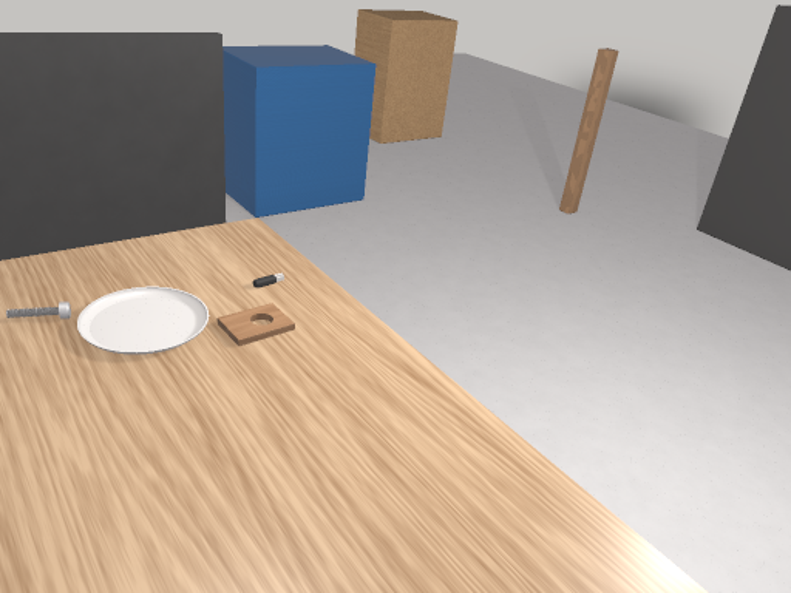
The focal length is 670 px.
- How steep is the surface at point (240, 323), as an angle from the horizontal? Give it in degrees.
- 0 degrees
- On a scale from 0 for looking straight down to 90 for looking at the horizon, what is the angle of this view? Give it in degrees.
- 60 degrees
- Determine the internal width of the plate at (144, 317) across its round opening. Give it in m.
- 0.162 m
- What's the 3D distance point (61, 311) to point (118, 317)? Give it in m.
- 0.071 m
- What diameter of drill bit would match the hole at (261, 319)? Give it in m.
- 0.032 m
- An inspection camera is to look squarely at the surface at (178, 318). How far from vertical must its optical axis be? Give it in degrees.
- 0 degrees
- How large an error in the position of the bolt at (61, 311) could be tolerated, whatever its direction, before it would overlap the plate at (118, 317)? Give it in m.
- 0.015 m
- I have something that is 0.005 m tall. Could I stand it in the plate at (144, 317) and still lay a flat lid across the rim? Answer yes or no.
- yes
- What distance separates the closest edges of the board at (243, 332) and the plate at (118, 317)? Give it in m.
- 0.011 m
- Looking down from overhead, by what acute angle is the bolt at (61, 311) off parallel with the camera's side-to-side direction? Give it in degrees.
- 17 degrees
